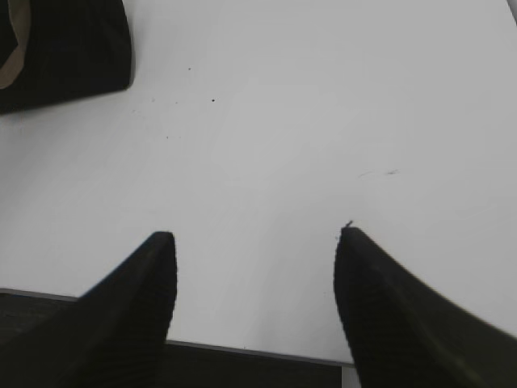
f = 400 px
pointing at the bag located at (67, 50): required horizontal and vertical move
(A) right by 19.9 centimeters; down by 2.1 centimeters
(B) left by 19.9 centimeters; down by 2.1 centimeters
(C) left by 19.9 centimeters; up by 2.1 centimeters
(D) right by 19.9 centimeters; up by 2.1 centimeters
(C) left by 19.9 centimeters; up by 2.1 centimeters
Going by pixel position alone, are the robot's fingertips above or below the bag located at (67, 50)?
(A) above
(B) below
(B) below
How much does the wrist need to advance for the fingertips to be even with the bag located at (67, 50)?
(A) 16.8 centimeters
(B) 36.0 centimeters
(B) 36.0 centimeters
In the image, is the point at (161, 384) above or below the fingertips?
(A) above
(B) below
(B) below
